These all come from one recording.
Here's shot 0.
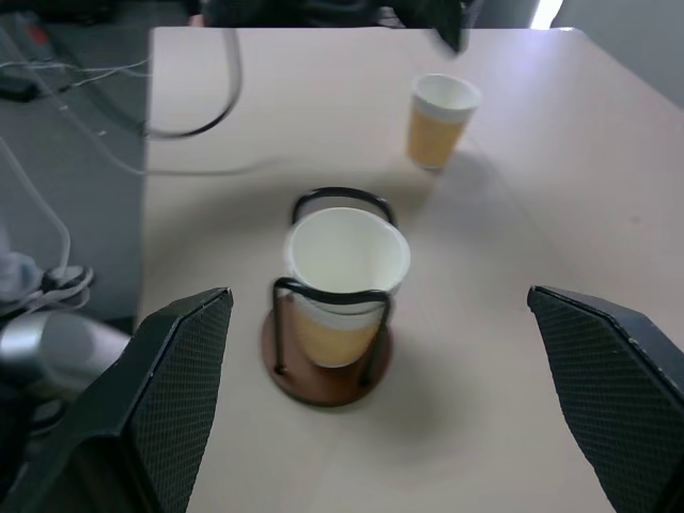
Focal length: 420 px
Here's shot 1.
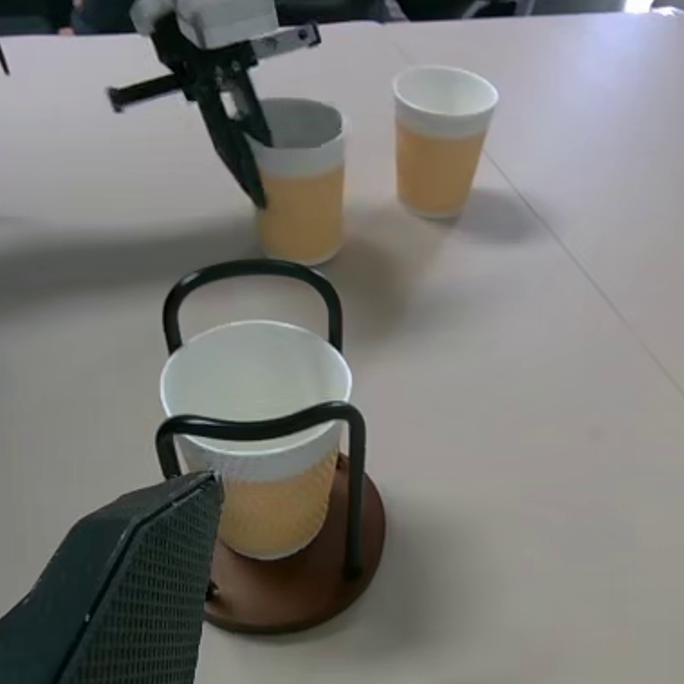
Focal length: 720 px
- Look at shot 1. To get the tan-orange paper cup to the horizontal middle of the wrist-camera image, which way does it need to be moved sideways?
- Left.
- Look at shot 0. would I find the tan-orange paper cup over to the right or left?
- Right.
